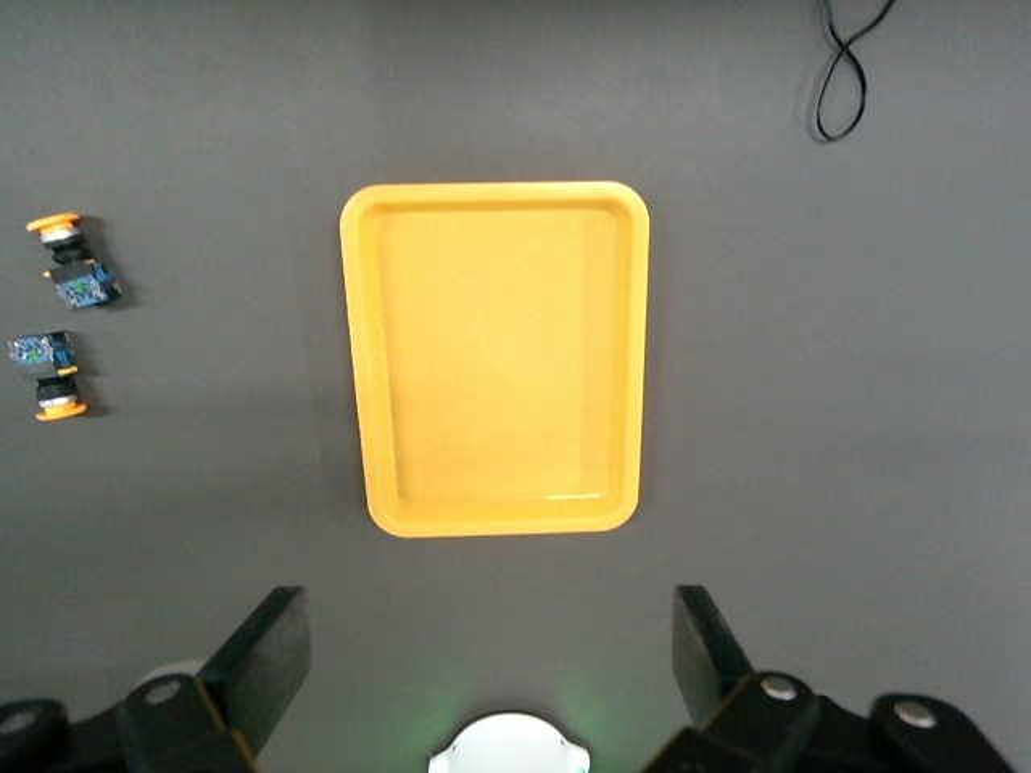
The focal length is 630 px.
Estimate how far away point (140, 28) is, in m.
0.508
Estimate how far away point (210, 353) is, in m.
0.590
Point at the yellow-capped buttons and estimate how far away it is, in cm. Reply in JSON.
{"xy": [49, 372], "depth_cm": 56.3}
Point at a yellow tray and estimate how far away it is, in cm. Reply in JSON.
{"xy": [496, 355], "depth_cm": 59.7}
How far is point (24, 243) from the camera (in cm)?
55.7
